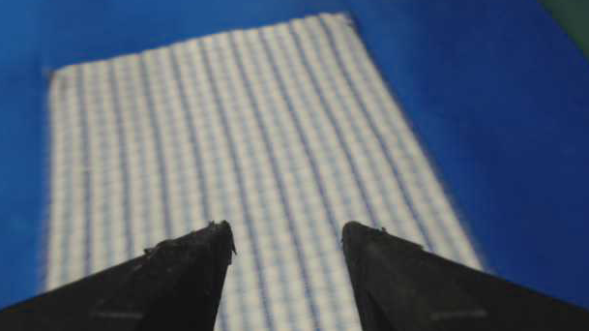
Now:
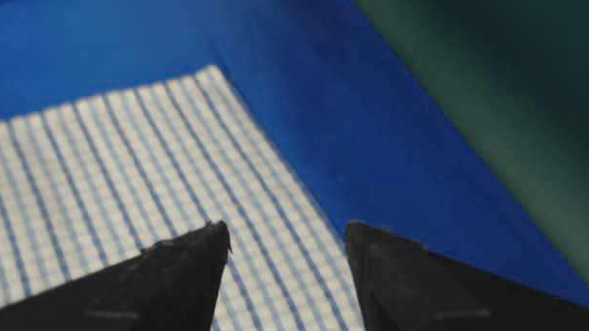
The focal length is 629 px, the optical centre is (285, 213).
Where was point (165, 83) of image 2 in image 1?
[289, 22]
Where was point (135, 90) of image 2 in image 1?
[259, 30]
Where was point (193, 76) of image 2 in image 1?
[318, 16]
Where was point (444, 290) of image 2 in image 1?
on the gripper
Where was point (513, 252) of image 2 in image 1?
out of view
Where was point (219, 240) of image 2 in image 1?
on the gripper
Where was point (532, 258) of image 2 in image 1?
out of view
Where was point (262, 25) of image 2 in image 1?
out of view
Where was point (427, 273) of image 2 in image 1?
on the gripper
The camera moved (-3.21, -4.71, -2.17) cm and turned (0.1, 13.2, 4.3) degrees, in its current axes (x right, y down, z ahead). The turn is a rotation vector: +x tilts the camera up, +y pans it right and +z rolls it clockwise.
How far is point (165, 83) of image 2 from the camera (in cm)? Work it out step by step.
In image 1: (289, 22)
Lens distortion: small
With the camera's turn undone = (289, 22) rotated by (-0.1, -13.2, -4.3) degrees = (127, 24)
Disparity in y = 24 - 83 = -59 px
Pixels from centre = 24 - 213 = -189 px
Depth = (focal length * move down - pixels from centre * move ahead) / disparity = (629 * (-4.71) - (-189) * (-2.17)) / (-59) = (-2962.59 - 410.13) / (-59) = -3372.72 / (-59) = 57.2 cm
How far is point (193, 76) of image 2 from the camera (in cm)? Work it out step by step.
In image 1: (318, 16)
Lens distortion: small
With the camera's turn undone = (318, 16) rotated by (-0.1, -13.2, -4.3) degrees = (157, 17)
Disparity in y = 17 - 76 = -59 px
Pixels from centre = 17 - 213 = -196 px
Depth = (focal length * move down - pixels from centre * move ahead) / disparity = (629 * (-4.71) - (-196) * (-2.17)) / (-59) = (-2962.59 - 425.32) / (-59) = -3387.91 / (-59) = 57.4 cm
